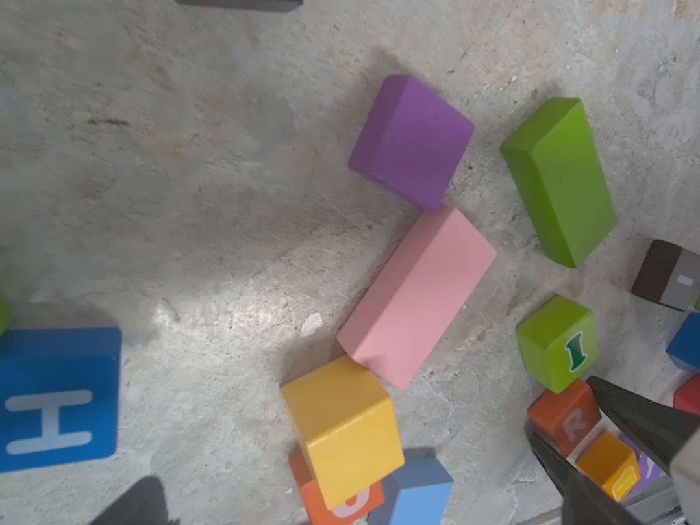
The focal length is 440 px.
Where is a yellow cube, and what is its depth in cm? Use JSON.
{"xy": [340, 405], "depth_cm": 13.7}
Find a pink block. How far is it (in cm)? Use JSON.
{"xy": [417, 294], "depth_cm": 14.8}
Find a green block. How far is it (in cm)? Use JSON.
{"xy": [548, 150], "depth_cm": 15.6}
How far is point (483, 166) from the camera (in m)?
0.163
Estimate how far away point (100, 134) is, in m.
0.108
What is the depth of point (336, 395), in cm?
14.0
